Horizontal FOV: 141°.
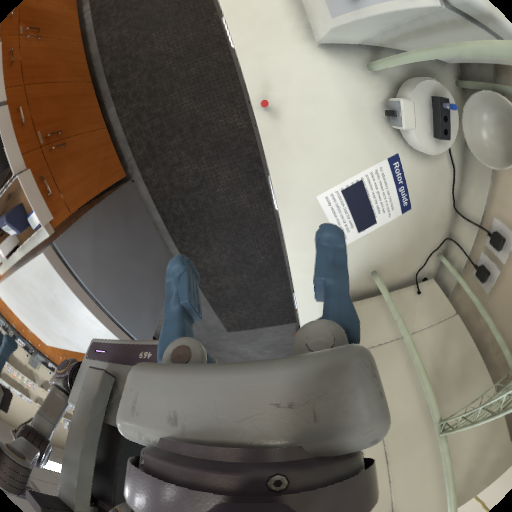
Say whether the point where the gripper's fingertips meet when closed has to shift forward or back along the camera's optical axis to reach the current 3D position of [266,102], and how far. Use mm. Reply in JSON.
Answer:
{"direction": "forward", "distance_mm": 129}

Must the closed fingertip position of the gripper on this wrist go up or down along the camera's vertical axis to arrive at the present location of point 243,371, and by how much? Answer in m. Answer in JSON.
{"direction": "down", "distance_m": 0.029}

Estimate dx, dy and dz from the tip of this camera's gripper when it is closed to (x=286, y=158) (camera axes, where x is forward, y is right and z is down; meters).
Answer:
(0.226, 0.057, -0.176)

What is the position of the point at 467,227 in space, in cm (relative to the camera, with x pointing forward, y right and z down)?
(35.2, 57.2, -7.7)

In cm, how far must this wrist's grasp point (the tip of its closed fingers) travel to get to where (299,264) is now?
39.3

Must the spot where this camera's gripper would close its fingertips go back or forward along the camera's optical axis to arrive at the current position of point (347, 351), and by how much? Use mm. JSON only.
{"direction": "back", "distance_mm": 81}

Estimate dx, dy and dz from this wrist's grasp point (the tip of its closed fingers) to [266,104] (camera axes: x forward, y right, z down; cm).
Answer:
(13.1, 1.7, -22.4)

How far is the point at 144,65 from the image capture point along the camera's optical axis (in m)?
0.836

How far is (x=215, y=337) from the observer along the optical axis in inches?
105.24

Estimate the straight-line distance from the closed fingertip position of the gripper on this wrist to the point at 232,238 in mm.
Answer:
1602

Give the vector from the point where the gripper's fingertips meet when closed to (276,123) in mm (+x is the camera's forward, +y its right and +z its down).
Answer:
(187, 37, -228)

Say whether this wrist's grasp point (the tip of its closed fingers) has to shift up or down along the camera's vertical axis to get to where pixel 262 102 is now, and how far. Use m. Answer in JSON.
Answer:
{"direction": "up", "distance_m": 0.227}

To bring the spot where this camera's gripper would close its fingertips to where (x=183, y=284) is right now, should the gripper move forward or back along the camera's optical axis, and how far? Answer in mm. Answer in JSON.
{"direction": "back", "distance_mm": 20}

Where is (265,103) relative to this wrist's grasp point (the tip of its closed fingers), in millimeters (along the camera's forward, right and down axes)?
(130, 16, -226)

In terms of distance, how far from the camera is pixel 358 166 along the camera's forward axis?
0.351 m

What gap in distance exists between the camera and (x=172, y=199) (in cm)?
148.2

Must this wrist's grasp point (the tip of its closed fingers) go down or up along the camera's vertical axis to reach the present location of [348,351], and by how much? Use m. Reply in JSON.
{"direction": "down", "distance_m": 0.024}
